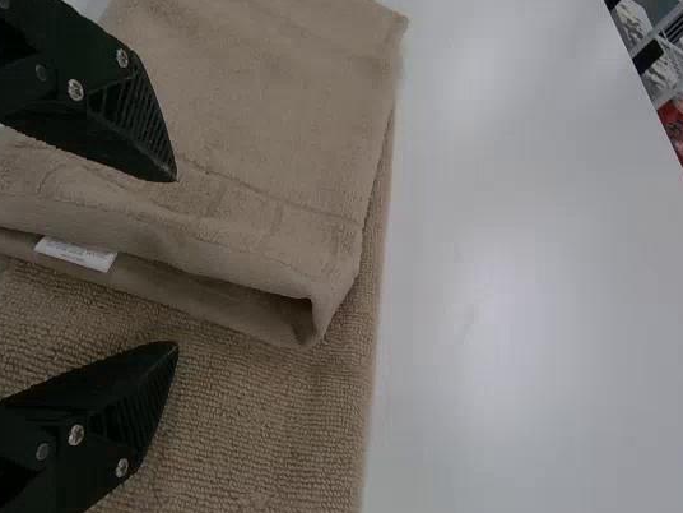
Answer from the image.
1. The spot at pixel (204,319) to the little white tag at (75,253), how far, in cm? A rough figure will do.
6 cm
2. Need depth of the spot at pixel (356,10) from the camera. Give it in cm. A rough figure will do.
39 cm
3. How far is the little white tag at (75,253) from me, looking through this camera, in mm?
205 mm
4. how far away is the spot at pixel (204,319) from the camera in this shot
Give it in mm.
217 mm
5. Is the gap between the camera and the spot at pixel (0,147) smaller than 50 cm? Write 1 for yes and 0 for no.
1
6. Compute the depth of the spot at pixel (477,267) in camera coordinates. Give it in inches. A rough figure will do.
12 in
